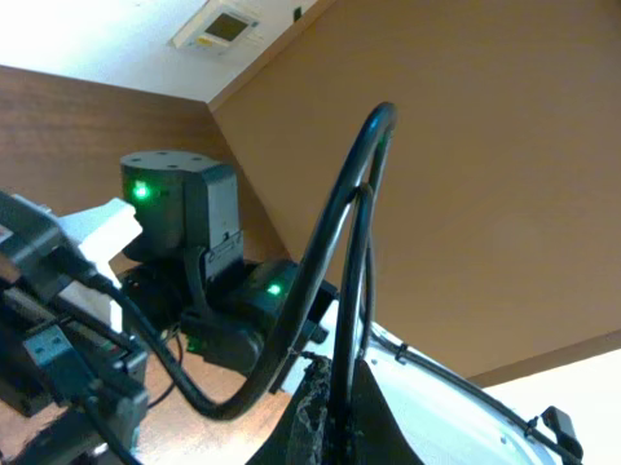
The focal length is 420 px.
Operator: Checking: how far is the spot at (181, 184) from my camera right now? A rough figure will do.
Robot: 27cm, roughly.
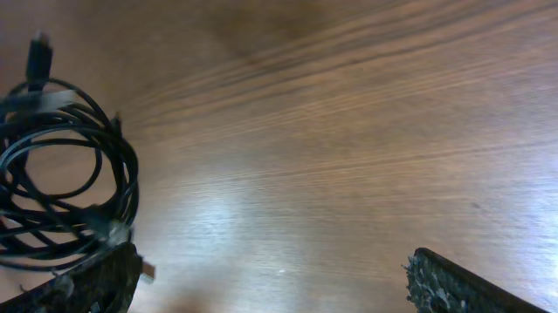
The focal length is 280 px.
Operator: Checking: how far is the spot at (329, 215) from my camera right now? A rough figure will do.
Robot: 25cm, roughly.
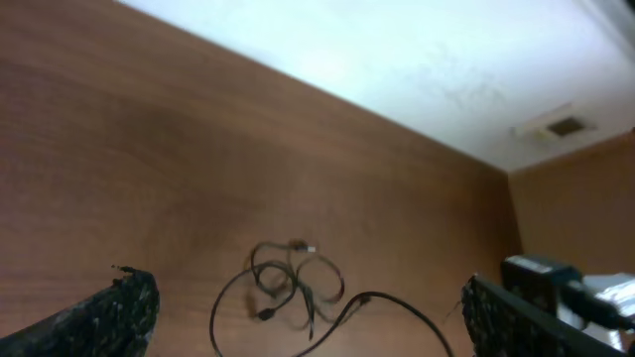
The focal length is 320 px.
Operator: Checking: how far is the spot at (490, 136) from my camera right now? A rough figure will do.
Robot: 78cm, roughly.
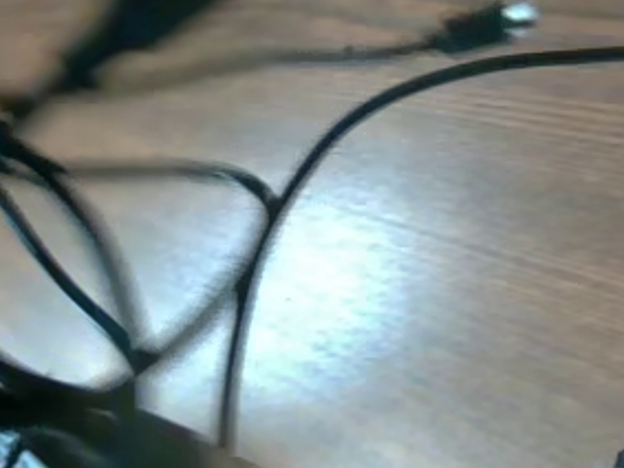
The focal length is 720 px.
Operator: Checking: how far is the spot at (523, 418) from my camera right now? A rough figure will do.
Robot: 25cm, roughly.
